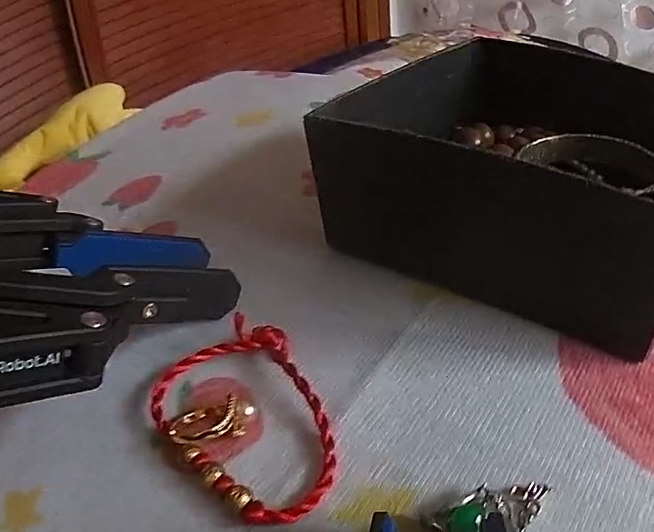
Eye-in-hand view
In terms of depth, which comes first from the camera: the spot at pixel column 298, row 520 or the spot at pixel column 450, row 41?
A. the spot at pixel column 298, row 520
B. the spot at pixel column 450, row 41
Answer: A
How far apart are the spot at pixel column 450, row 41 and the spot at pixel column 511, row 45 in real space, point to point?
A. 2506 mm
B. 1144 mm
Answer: B
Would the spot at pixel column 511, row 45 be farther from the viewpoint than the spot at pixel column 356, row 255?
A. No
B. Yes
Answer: B
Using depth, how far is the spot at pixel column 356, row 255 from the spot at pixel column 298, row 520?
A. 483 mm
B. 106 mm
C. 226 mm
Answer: B
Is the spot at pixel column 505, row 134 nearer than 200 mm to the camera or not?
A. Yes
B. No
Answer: B
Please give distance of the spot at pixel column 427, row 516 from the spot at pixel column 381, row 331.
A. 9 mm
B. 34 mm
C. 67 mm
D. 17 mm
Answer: C
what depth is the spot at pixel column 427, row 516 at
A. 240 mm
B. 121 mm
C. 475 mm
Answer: B
